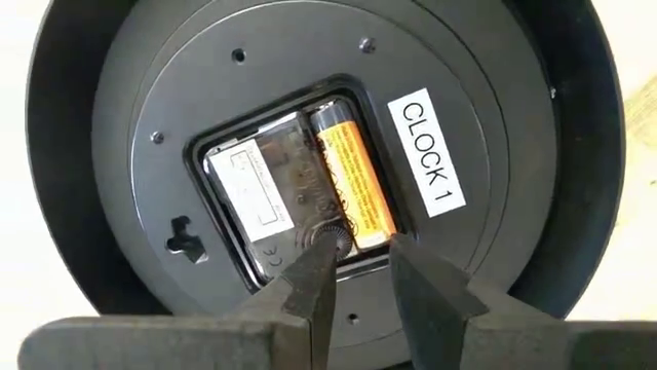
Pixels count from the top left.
<question>Can you tell how far the battery at (352, 185) is from the camera? Give it in mm. Digits only.</question>
<answer>104</answer>
<question>Tell me the distance from the viewpoint to pixel (283, 153). Give it in mm. Digits only.</question>
<answer>105</answer>
<question>In this photo, does pixel (95, 69) lie less than 50 mm from the point the shot was taken from?</question>
<answer>no</answer>
<question>From the camera, how far is pixel (378, 136)? Give it in mm. Digits only.</question>
<answer>105</answer>
